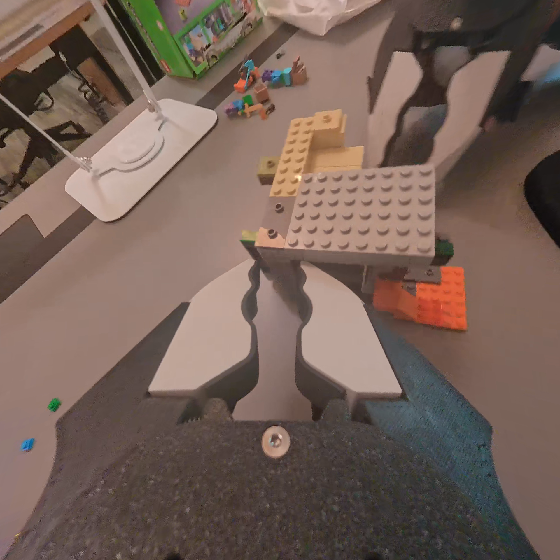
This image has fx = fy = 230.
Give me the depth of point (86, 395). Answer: approximately 2.4 in
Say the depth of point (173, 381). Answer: approximately 2.5 in
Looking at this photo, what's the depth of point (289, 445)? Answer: approximately 1.9 in
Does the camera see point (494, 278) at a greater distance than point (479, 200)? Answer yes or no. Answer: no
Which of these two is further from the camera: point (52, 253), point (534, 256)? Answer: point (52, 253)
